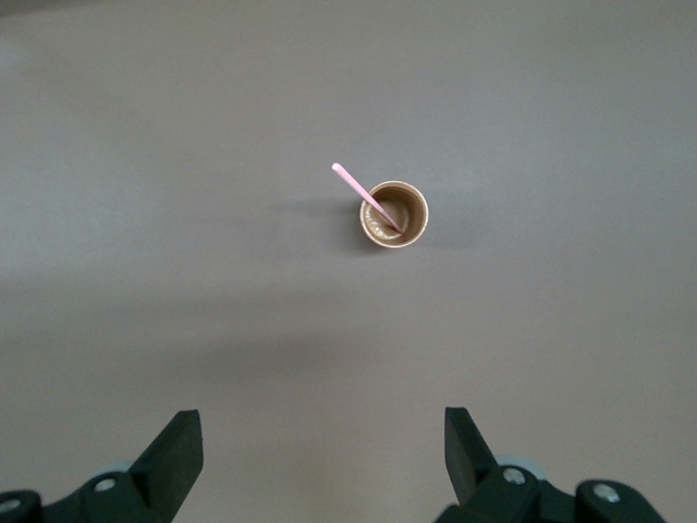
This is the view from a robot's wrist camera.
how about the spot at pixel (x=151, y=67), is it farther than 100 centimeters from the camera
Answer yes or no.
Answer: No.
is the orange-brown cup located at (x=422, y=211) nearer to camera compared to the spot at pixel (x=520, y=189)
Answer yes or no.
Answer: Yes.
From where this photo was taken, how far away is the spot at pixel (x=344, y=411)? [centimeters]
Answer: 65.3 centimeters.
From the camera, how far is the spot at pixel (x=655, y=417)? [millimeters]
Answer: 640 millimeters.
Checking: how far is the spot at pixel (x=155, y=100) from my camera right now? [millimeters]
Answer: 619 millimeters.
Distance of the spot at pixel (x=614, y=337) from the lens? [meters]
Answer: 0.631 meters.
